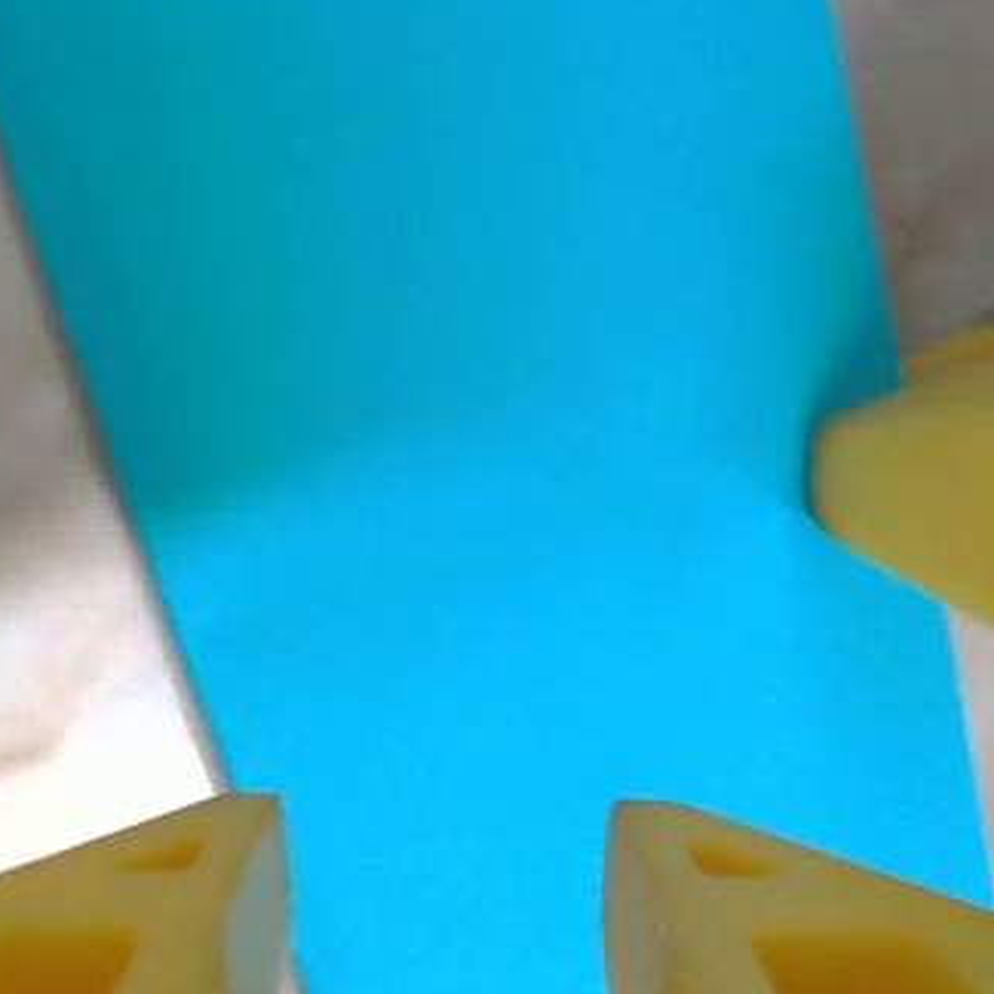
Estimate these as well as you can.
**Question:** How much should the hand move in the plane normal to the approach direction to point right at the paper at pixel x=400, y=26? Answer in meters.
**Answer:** left 0.005; up 0.053

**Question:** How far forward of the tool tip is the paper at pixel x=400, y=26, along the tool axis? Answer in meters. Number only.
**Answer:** 0.065

